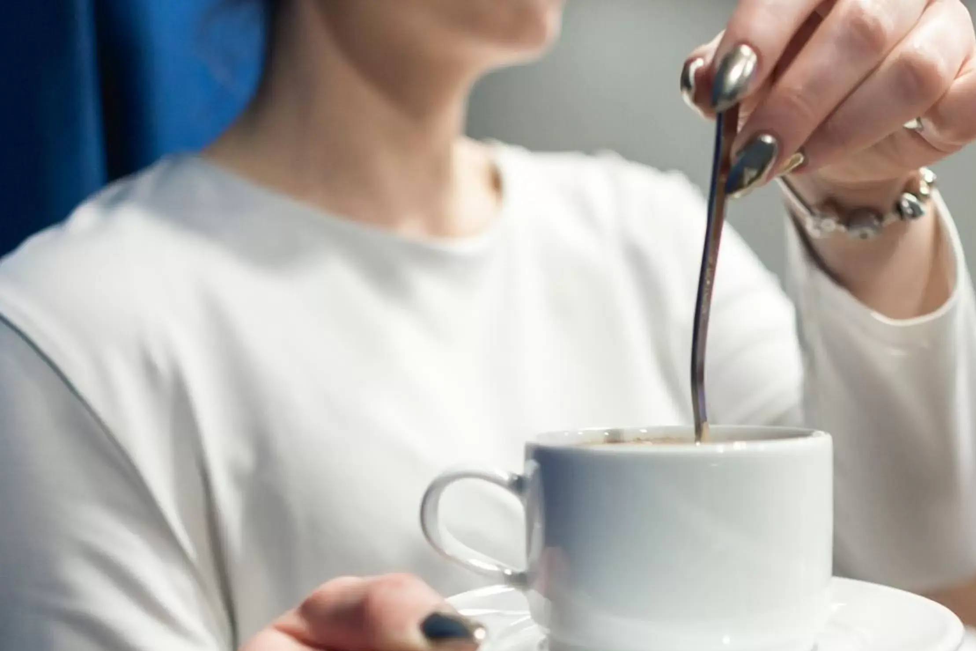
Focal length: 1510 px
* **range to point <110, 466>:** 51.9 centimeters
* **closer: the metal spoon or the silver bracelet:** the metal spoon
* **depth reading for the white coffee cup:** 40.5 centimeters
